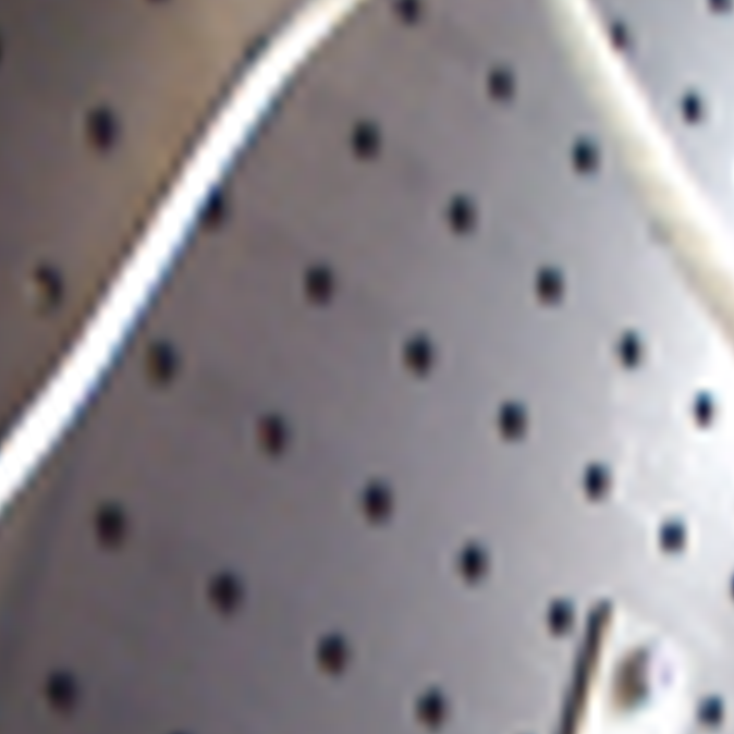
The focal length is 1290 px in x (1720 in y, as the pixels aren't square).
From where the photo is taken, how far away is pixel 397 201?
265 mm

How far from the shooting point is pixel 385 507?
10.46 inches

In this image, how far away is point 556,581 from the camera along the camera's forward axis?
279 millimetres

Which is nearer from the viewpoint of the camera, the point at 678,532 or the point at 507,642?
the point at 507,642

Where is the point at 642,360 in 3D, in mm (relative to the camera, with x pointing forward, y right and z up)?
(293, 63, 1)

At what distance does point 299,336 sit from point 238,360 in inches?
0.53

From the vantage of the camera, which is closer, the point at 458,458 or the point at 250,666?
the point at 250,666

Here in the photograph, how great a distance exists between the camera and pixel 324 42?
258 millimetres

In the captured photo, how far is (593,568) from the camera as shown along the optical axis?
0.931 ft

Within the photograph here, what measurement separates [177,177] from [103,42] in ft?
0.078

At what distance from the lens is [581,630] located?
0.282 metres

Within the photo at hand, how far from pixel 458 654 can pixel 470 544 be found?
0.018m

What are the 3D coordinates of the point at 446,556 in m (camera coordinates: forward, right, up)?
(0.266, 0.017, -0.030)

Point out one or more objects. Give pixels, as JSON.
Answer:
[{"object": "cable", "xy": [238, 116]}]

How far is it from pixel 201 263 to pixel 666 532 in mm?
125

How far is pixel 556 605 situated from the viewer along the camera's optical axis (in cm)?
28.6

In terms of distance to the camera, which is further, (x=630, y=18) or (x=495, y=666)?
(x=630, y=18)

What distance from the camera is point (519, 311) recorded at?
277 millimetres
